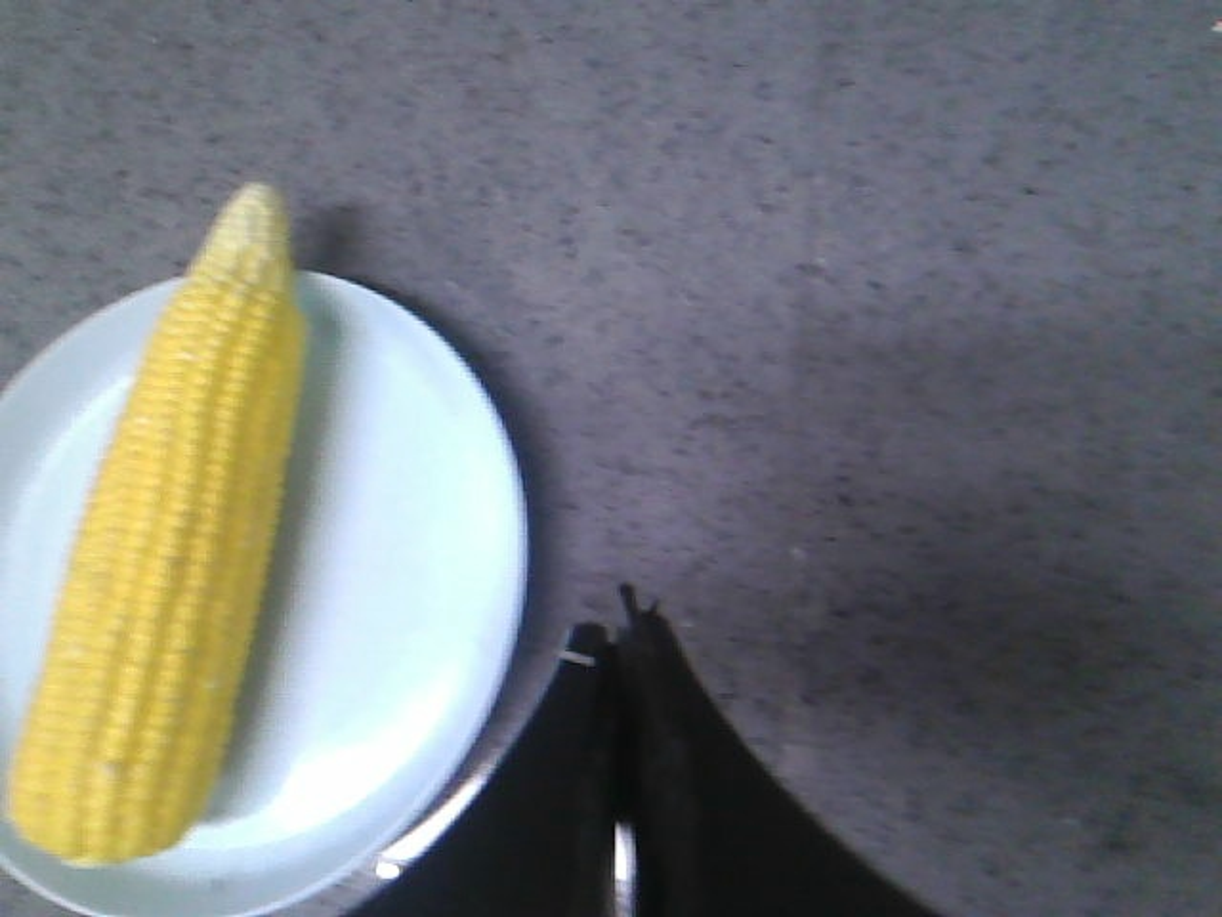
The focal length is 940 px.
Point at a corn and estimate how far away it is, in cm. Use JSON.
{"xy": [121, 753], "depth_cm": 23.2}
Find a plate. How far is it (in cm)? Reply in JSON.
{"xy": [392, 612], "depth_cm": 27.3}
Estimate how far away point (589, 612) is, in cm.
26.6
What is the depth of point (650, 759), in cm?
8.3
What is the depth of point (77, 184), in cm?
32.6
